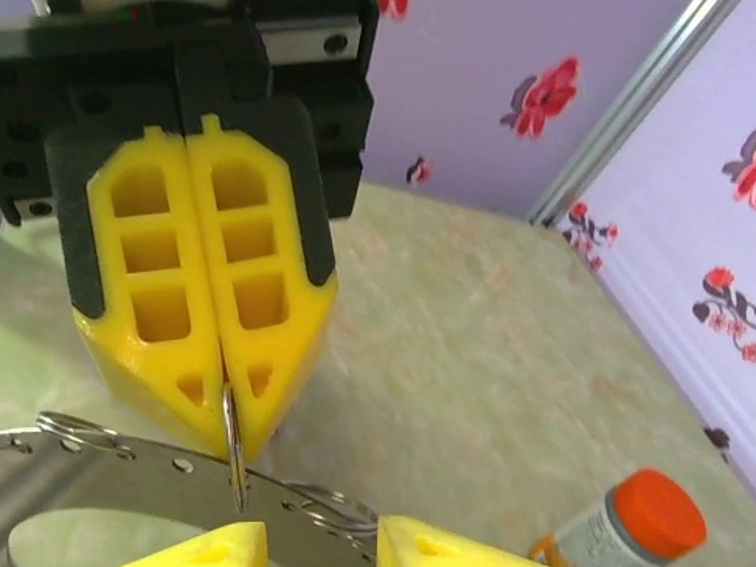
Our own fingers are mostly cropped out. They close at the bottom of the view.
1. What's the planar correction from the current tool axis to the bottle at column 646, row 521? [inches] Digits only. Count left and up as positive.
[-7.7, -7.4]
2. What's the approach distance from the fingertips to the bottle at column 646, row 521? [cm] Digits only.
20.0
